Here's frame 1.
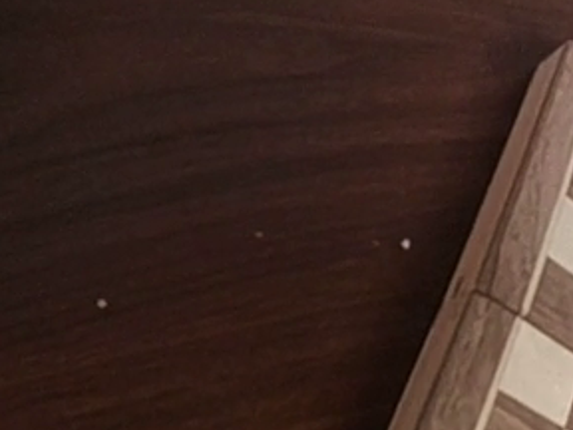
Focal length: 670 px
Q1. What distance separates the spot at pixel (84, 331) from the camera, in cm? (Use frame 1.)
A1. 20.2 centimetres

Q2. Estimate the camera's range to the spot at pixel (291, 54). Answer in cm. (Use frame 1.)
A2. 26.1 centimetres

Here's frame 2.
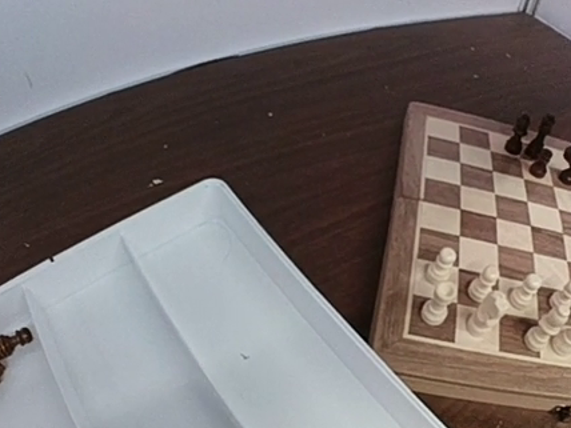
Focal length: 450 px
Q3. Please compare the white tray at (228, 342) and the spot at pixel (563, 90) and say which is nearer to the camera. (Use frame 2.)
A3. the white tray at (228, 342)

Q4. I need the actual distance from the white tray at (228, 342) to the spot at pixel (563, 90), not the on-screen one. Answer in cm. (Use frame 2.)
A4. 55.4 centimetres

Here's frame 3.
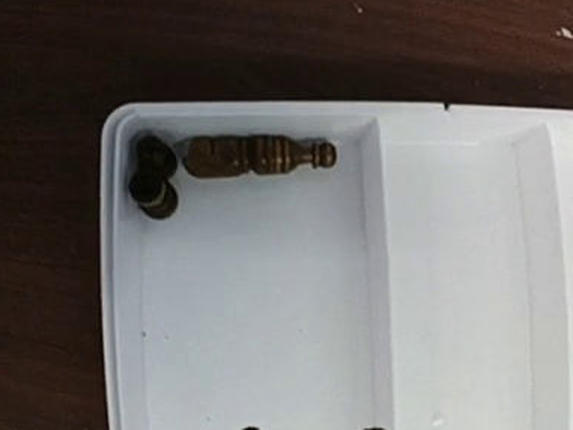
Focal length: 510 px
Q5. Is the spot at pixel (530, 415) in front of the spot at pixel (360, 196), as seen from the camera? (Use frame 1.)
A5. yep

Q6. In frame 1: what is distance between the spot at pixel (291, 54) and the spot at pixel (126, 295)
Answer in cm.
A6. 11.4 centimetres

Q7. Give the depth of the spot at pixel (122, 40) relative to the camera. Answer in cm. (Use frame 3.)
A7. 23.2 centimetres

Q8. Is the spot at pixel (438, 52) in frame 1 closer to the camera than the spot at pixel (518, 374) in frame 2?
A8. nope

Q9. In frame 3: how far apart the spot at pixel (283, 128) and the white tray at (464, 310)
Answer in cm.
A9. 11.5 centimetres

